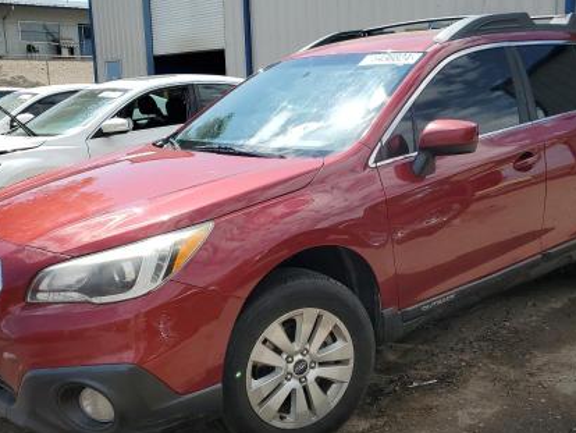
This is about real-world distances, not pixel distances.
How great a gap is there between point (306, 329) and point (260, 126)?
4.11 feet

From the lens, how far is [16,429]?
3.35m

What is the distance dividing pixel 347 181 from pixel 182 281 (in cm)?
89

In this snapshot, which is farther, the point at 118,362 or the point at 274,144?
the point at 274,144

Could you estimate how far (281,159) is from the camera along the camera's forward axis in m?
3.17

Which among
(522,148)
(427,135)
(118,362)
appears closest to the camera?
(118,362)

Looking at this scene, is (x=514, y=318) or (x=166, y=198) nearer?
(x=166, y=198)

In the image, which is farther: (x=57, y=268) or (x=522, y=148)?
(x=522, y=148)

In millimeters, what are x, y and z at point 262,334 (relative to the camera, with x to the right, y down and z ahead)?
(-101, 468, 2731)

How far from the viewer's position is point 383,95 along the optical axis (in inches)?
132

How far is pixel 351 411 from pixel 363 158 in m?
1.13

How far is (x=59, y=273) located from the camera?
2.52 metres

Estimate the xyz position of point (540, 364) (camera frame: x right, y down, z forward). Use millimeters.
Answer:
(1382, 807, 3695)

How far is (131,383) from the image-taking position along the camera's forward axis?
2474 millimetres

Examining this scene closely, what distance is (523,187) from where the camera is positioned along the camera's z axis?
3.73m

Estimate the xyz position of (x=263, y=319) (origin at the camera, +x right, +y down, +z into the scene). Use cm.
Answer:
(-9, 40, 270)

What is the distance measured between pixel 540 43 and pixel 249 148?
1.93 meters

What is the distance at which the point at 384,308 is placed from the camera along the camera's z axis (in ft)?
10.5

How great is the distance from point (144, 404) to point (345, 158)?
4.38 feet

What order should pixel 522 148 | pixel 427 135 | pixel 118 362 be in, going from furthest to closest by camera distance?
pixel 522 148, pixel 427 135, pixel 118 362

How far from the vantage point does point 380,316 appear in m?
3.19

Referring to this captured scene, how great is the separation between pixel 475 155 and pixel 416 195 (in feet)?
1.62

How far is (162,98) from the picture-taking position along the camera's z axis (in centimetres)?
731
